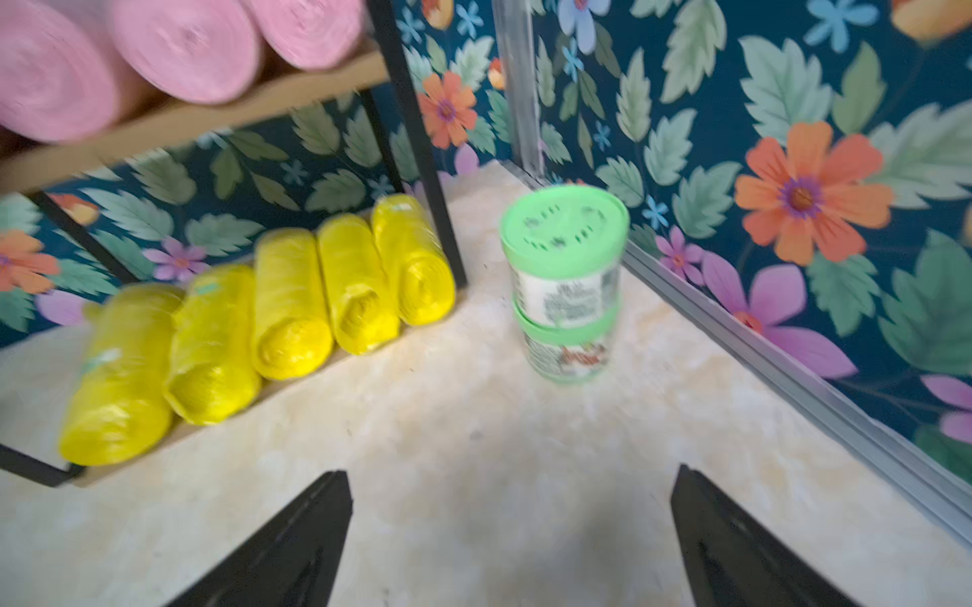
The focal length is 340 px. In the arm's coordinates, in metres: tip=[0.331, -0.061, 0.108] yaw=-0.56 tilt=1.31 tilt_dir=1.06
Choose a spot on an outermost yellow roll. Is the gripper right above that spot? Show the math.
Outermost yellow roll: pixel (119, 414)
Where the gripper would land: (551, 580)
Offset right in the image ≈ -0.257 m
Offset up in the image ≈ 0.075 m
Image right, in the arm's axes = (cos(yaw), sin(yaw)) = (cos(-0.56), sin(-0.56)) = (0.847, -0.531)
Image up, in the arm's axes = (-sin(yaw), cos(yaw)) = (0.531, 0.847)
Move = offset right × image right + offset up × image up = -0.257 × (0.847, -0.531) + 0.075 × (0.531, 0.847) = (-0.178, 0.200) m
Goal = tip + move = (0.331, -0.061) + (-0.178, 0.200) = (0.153, 0.139) m
Length of the move = √((-0.178)² + 0.200²) = 0.268 m
Lined up (within 0.02 m)? 0.268 ≥ 0.02, so no
